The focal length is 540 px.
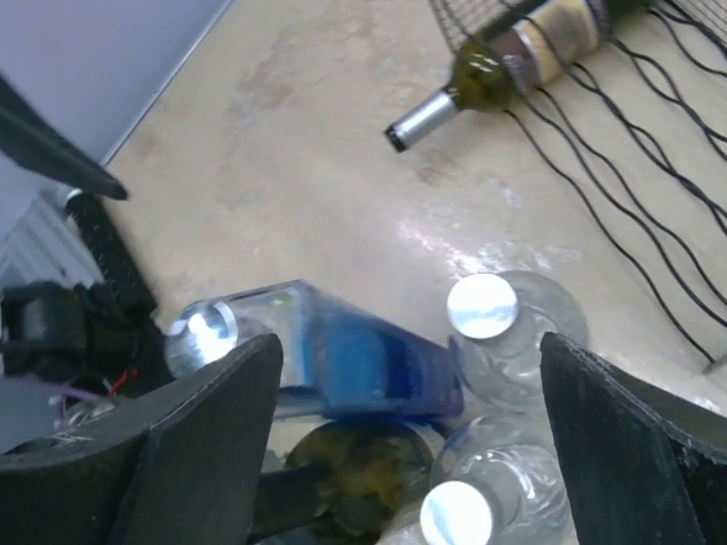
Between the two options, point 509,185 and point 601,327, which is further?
point 509,185

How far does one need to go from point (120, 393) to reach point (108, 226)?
8.12 inches

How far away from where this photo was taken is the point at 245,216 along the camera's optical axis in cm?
63.7

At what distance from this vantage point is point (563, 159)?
0.495 m

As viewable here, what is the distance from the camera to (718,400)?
15.44 inches

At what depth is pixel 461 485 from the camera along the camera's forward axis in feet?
0.756

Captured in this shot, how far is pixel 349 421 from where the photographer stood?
12.27 inches

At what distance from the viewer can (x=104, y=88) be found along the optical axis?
2.492 feet

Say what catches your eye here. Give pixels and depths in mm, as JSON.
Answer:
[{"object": "wine bottle", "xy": [546, 24], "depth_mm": 450}]

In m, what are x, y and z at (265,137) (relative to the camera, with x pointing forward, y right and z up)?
(0.655, -0.115, 0.161)

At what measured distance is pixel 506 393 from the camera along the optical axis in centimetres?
32.7

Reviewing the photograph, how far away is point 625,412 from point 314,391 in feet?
0.535

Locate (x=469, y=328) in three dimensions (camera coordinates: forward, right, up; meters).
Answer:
(0.249, 0.050, -0.026)

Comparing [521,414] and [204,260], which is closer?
[521,414]

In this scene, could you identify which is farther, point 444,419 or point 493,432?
point 444,419

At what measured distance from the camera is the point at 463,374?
0.349 meters

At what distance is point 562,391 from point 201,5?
816mm

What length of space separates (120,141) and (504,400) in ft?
2.177
